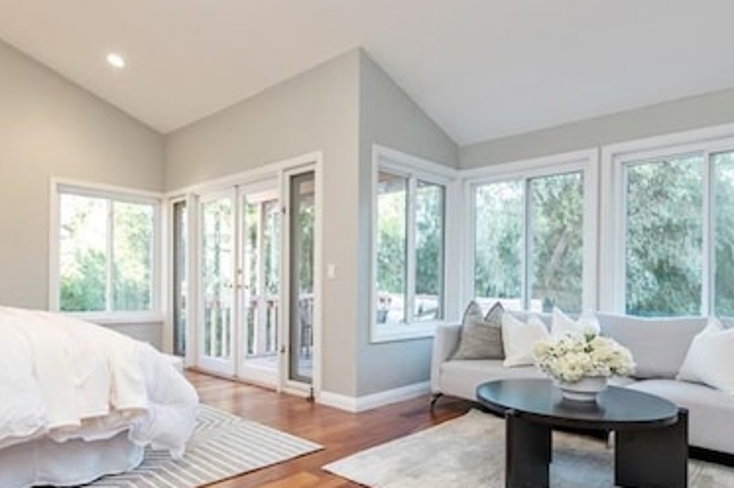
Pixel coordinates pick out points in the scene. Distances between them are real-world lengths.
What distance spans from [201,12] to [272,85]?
3.06 ft

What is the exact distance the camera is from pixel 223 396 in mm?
4312

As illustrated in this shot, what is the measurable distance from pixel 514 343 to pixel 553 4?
2.33 meters

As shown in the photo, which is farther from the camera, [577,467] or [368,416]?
[368,416]

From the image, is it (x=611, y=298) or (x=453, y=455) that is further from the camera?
(x=611, y=298)

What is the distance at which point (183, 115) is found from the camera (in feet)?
18.5

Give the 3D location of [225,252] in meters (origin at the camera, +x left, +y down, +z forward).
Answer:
(1.56, 0.12, 5.38)

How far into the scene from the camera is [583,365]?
244 centimetres

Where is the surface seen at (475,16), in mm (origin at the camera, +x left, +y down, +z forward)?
(-732, -1550, 3663)

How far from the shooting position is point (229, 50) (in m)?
4.41

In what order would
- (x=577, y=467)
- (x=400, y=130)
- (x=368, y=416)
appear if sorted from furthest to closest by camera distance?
(x=400, y=130), (x=368, y=416), (x=577, y=467)

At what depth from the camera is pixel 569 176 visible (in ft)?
15.2

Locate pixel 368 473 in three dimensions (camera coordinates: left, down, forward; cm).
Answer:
(0, 123, 257)

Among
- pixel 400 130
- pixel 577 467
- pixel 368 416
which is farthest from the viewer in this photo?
pixel 400 130

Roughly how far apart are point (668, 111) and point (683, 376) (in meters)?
2.07

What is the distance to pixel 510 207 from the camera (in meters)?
4.97

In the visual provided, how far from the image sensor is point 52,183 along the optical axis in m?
5.13

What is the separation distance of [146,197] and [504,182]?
4121 millimetres

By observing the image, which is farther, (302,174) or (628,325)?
(302,174)

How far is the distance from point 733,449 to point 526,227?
250 centimetres

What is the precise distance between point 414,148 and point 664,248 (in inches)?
87.0

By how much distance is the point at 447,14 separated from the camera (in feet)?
12.1

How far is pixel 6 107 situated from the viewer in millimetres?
4889
